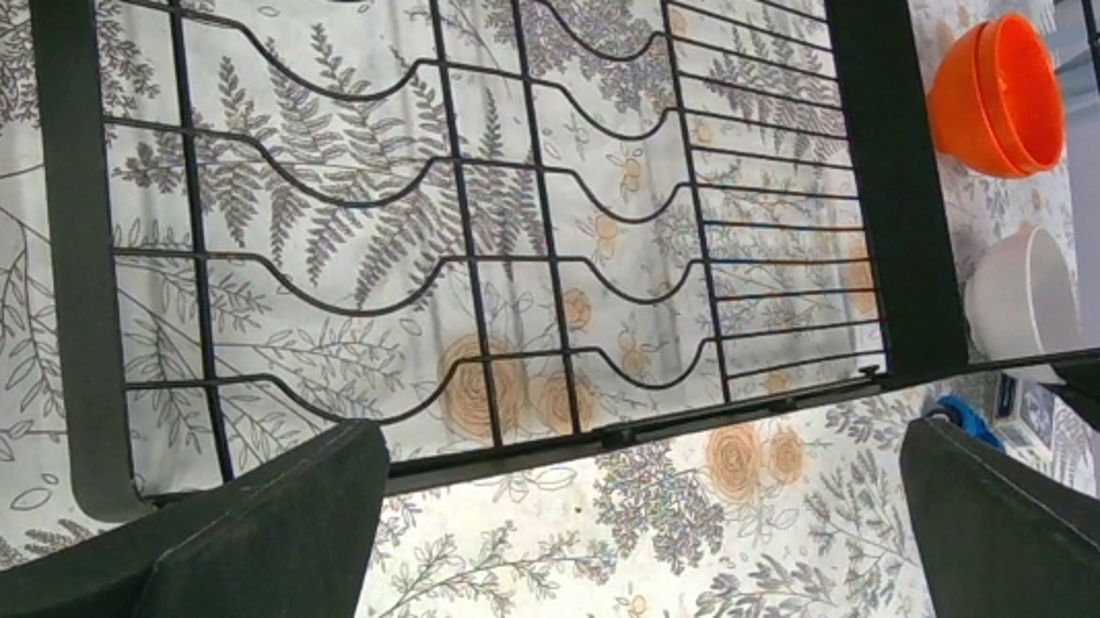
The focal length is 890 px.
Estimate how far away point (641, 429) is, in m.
0.32
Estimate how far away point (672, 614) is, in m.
0.38
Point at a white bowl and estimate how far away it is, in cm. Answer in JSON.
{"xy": [1024, 318], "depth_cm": 56.0}
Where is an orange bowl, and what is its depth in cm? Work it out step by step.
Pixel: (1037, 101)
Edges: (999, 16), (1042, 169)
Size in the image = √((1042 − 999)² + (169 − 16)²) = 159 px
Real size ≈ 11.1 cm
Depth = focal length × real size ÷ size in the image = 890 × 11.1 ÷ 159 = 62.1 cm
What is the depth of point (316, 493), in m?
0.12
